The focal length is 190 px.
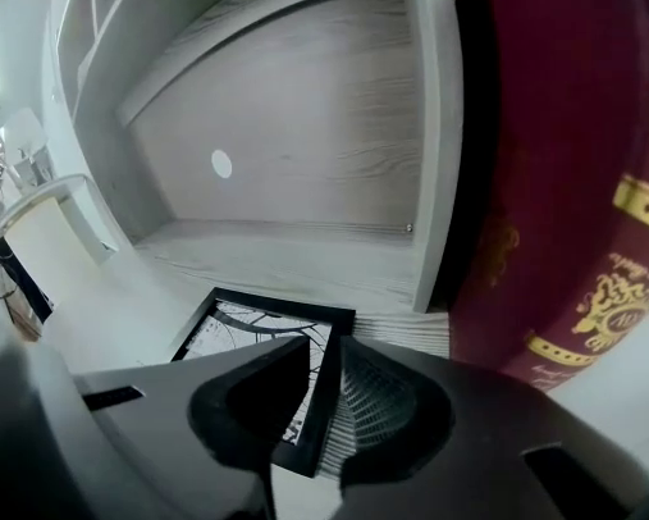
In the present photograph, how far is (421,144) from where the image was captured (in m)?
0.17

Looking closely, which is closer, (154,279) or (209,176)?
(154,279)

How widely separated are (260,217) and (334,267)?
19.1 centimetres

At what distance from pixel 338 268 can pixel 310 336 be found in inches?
3.28

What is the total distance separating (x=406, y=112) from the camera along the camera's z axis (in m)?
0.15

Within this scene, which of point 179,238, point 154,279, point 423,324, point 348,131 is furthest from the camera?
point 179,238

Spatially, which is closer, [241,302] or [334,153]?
[241,302]

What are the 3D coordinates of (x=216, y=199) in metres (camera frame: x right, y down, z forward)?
(-0.216, -0.118, 0.344)

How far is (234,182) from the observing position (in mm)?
299

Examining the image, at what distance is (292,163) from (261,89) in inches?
4.15

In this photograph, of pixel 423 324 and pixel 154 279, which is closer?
pixel 423 324

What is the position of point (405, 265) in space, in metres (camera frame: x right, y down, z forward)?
(0.086, 0.007, 0.198)

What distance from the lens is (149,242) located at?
14.59 inches

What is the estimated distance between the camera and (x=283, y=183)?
269 mm

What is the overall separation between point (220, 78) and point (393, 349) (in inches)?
13.89

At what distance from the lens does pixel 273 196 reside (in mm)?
291

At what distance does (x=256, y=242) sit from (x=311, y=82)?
225mm

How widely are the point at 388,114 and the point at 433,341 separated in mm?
218

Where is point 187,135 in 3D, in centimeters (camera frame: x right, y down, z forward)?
(-24.7, -21.8, 26.0)

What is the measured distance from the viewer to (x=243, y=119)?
215mm

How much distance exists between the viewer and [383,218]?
25.1 centimetres

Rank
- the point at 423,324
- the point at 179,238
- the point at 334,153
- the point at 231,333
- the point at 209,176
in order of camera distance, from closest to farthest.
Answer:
1. the point at 423,324
2. the point at 231,333
3. the point at 334,153
4. the point at 209,176
5. the point at 179,238

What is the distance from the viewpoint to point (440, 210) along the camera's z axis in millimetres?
91
